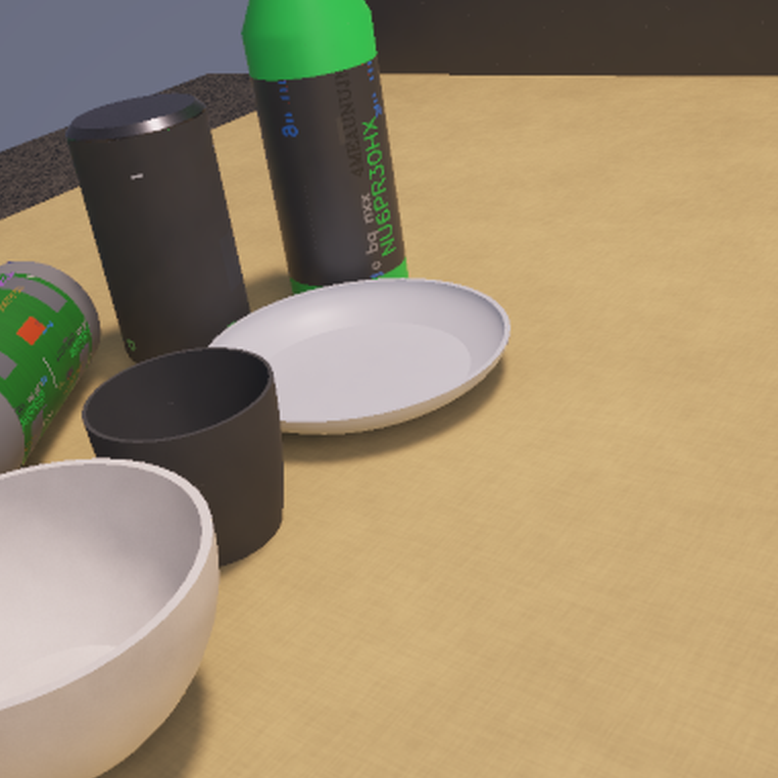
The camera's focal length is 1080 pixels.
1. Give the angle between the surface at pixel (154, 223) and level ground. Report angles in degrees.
About 90 deg
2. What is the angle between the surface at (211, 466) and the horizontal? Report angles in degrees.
About 86 deg
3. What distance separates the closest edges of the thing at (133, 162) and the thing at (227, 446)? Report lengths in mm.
About 105 millimeters
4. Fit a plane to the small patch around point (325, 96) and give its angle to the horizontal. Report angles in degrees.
About 90 deg
